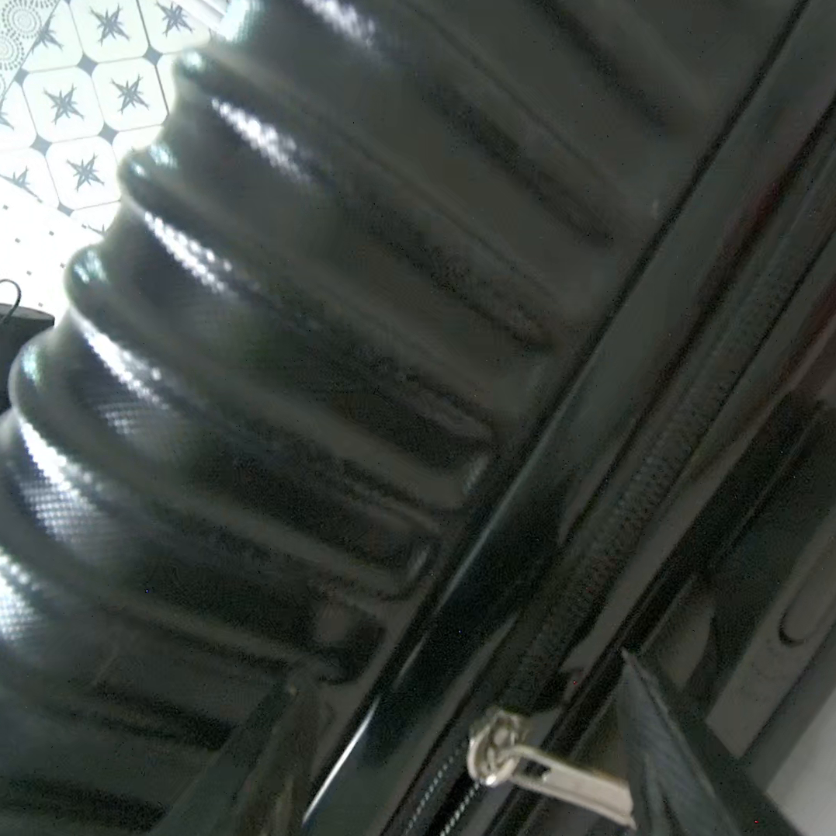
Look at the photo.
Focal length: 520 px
What's the remaining forward stroke to the suitcase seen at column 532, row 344?
A. 3.4 cm
B. 1.9 cm
B
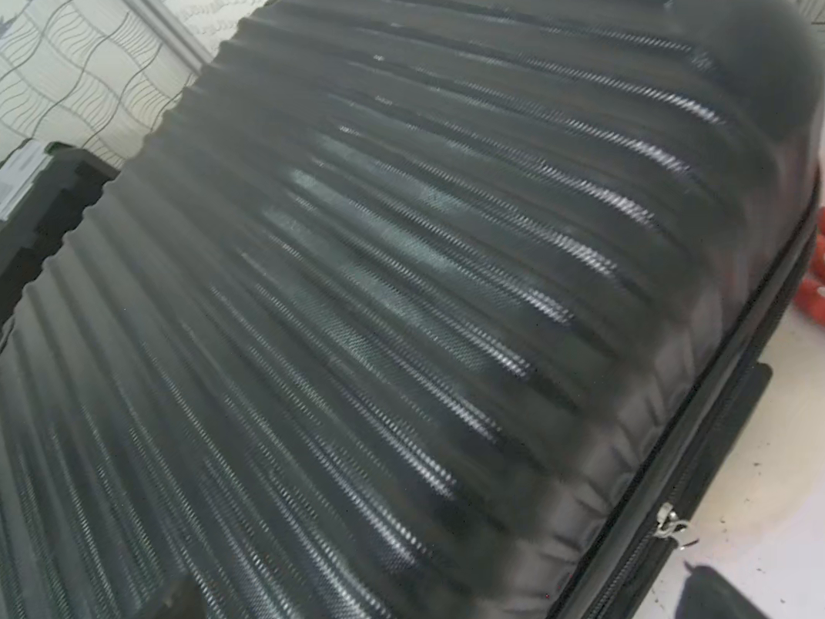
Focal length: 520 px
What's the remaining forward stroke to the suitcase seen at column 372, row 375?
A. 15.9 cm
B. 30.5 cm
C. 4.3 cm
D. 8.3 cm
D
